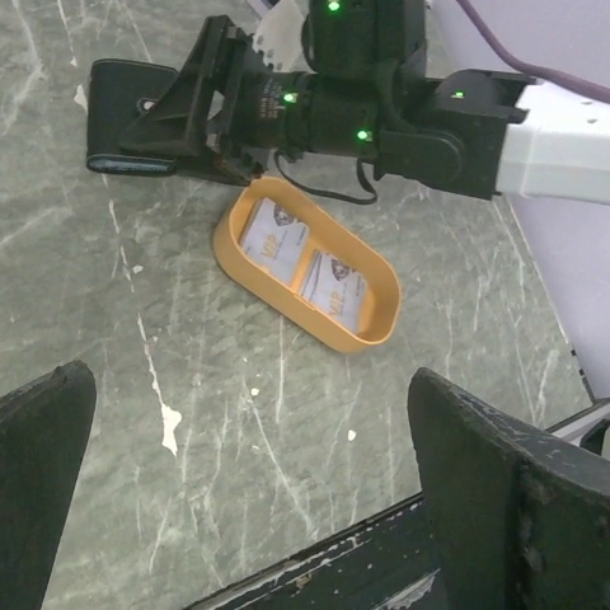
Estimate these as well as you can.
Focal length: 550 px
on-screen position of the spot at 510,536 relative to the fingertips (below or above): below
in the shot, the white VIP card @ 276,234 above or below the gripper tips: above
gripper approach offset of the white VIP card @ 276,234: 11.7 inches
